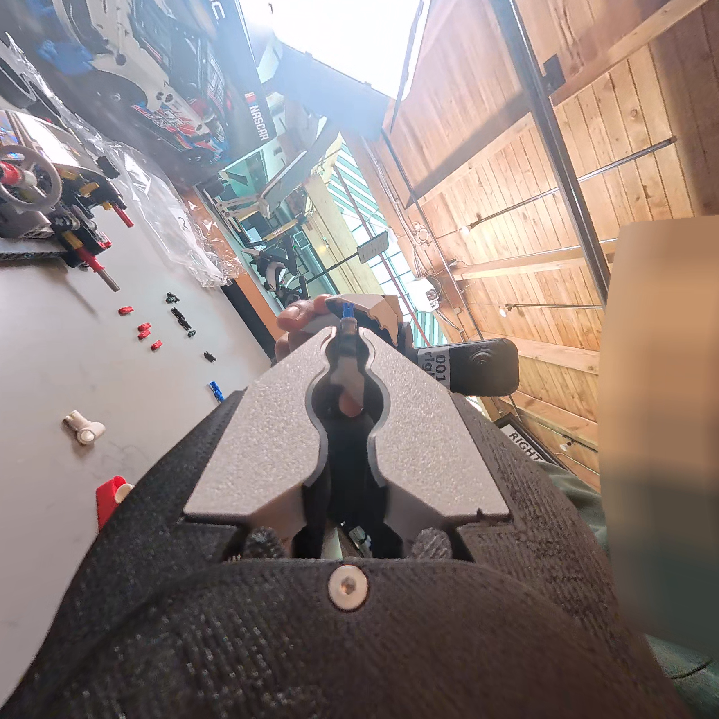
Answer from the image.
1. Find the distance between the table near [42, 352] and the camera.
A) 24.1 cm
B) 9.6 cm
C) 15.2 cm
C) 15.2 cm
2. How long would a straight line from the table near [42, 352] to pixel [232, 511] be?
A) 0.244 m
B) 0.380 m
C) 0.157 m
C) 0.157 m
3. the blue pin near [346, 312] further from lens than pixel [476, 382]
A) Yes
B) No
B) No
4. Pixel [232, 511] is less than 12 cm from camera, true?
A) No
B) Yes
B) Yes
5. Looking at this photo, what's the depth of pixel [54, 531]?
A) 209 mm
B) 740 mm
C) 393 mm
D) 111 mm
D) 111 mm
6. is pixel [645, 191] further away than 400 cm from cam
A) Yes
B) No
B) No
